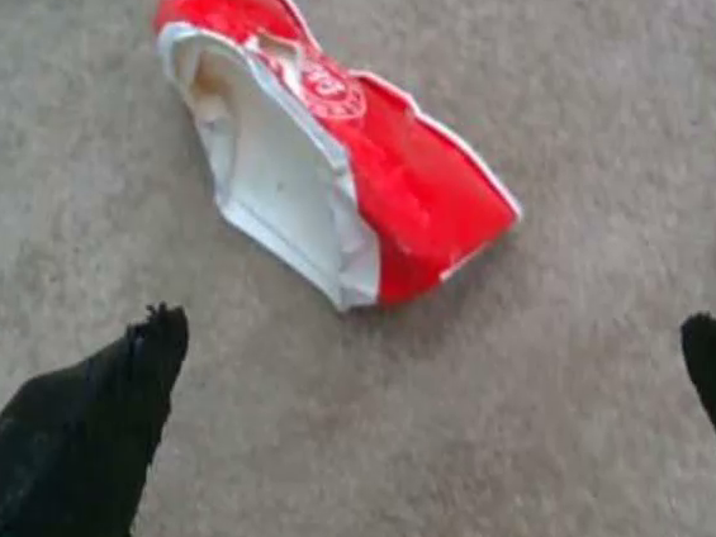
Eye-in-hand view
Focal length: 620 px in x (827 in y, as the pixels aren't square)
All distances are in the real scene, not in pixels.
### Pixel (x=20, y=46) is how far from pixel (x=93, y=62)? Answer in a sentence.
The real-world distance between pixel (x=93, y=62) and pixel (x=20, y=46) is approximately 3.2 cm.

### Pixel (x=583, y=261) is how far from pixel (x=645, y=517)? Answer in a sentence.
The real-world distance between pixel (x=645, y=517) and pixel (x=583, y=261) is approximately 8.7 cm.

### Pixel (x=474, y=388) is how far from pixel (x=449, y=445)? Answer in a sentence.
The real-world distance between pixel (x=449, y=445) and pixel (x=474, y=388) is approximately 2.2 cm.

### Estimate how far from the lens pixel (x=20, y=46) is. Answer in a sentence.
The camera is separated from pixel (x=20, y=46) by 29.1 cm.

### Tell me which of pixel (x=474, y=388) and pixel (x=93, y=62) is more distant from the lens. Answer in a sentence.
Of pixel (x=474, y=388) and pixel (x=93, y=62), the camera is farther from pixel (x=93, y=62).

### Checking: how far is pixel (x=60, y=90) from my camera right now? Answer in a sentence.
From the look of it, pixel (x=60, y=90) is 28.3 cm from the camera.

### is the camera less than 20 cm away from pixel (x=583, y=261)
No.

### What's the camera's distance to pixel (x=645, y=517)? Answer in a sentence.
The depth of pixel (x=645, y=517) is 22.7 cm.

